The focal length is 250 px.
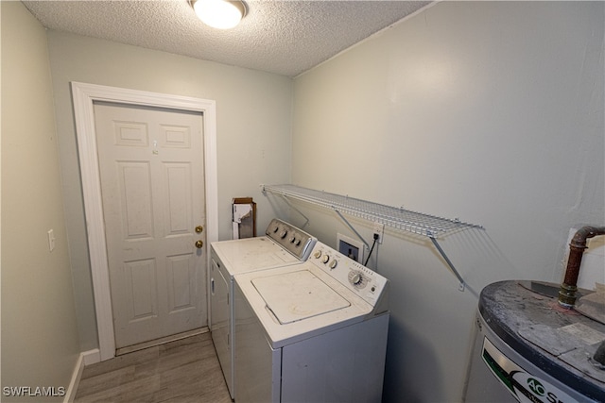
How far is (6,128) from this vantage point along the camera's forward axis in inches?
44.2

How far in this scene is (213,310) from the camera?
214 centimetres

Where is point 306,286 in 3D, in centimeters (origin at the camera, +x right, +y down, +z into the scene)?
(2, 49, 146)

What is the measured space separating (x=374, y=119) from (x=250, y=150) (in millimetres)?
1222

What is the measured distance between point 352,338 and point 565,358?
830 mm

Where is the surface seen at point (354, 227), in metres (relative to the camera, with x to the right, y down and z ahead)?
(0.36, 0.18, 1.75)

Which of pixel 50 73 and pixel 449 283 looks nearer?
pixel 449 283

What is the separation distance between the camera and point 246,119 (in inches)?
90.3

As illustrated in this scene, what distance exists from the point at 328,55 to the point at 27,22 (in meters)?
1.75

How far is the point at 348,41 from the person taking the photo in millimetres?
1633

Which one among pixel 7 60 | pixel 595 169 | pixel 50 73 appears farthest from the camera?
pixel 50 73

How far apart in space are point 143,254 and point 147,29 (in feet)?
5.48

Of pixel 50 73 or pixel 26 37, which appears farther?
pixel 50 73

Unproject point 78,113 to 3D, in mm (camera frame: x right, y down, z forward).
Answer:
(-1543, -607, 1745)

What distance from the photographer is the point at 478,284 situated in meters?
1.09

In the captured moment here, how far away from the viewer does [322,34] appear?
1.56 m

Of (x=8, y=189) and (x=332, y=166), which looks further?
(x=332, y=166)

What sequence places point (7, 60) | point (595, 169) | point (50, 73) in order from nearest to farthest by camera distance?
point (595, 169) → point (7, 60) → point (50, 73)

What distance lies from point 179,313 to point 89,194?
1273mm

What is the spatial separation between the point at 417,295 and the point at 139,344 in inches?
92.8

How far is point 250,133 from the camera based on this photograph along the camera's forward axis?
233cm

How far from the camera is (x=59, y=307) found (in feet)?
5.25

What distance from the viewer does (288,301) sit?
1294 mm
